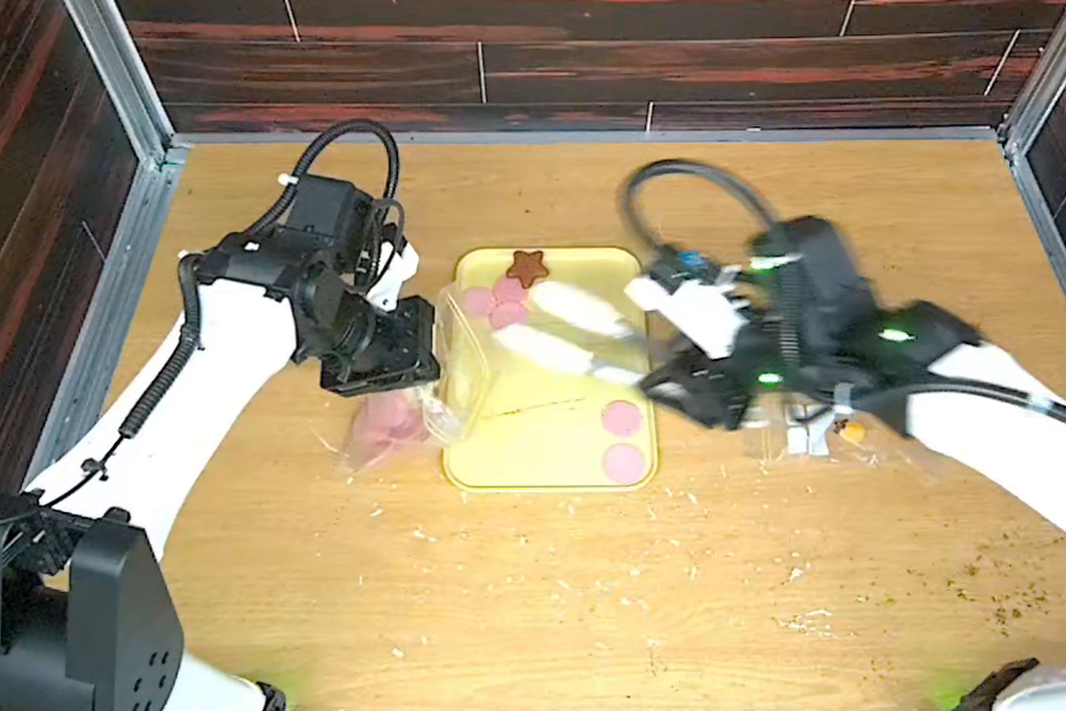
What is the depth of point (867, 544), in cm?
88.0
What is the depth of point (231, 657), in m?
0.823
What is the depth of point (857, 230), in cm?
112.2
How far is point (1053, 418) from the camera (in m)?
0.511
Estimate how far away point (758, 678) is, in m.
0.805
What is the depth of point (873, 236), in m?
1.122
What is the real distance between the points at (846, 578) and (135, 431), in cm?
67.5
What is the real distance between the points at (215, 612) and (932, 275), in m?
0.852
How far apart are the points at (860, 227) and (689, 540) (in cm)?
46.3
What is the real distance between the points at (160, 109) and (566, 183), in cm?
55.4
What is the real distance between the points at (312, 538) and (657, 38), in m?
0.690
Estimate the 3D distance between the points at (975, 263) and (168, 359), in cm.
93.5
